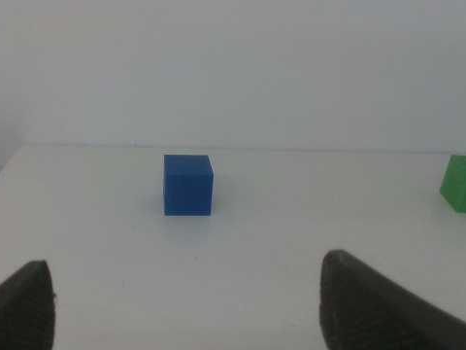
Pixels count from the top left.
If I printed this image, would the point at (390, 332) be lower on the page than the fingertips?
Yes.
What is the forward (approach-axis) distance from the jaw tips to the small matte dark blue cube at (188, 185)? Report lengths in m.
Roughly 0.334 metres ahead of the tips.
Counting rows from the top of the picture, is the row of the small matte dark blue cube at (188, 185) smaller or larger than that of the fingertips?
The row number is smaller for the small matte dark blue cube at (188, 185).
